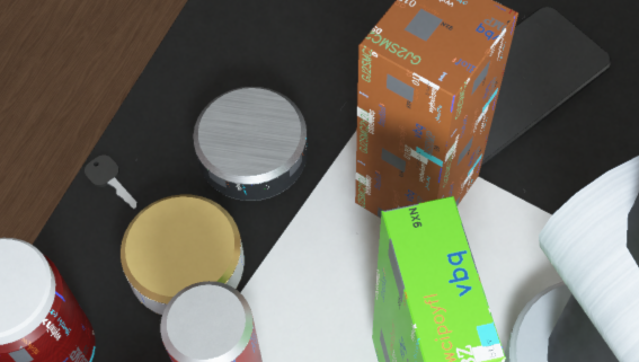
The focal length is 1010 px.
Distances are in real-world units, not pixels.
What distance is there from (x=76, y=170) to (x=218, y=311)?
1.167m

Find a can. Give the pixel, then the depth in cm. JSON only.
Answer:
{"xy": [250, 143], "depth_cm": 74.8}

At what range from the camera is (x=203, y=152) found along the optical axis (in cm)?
74.5

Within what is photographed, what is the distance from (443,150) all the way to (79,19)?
4.436 feet

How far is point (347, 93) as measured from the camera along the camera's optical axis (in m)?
0.809

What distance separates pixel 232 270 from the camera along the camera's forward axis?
70.3 cm

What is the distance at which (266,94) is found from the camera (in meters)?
0.768

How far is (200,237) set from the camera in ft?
2.337

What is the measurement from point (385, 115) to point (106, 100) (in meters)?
1.202

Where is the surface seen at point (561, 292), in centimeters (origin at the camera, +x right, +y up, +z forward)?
(16.4, -7.5, 68.5)

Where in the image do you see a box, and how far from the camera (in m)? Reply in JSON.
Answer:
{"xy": [428, 93], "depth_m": 0.577}

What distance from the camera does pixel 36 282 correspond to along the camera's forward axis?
60.6 cm

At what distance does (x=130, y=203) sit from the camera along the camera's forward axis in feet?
2.500

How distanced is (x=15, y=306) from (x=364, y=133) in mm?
243

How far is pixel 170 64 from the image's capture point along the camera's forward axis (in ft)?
2.709

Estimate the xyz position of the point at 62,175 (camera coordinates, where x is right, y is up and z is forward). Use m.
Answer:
(-0.429, 0.009, 1.684)
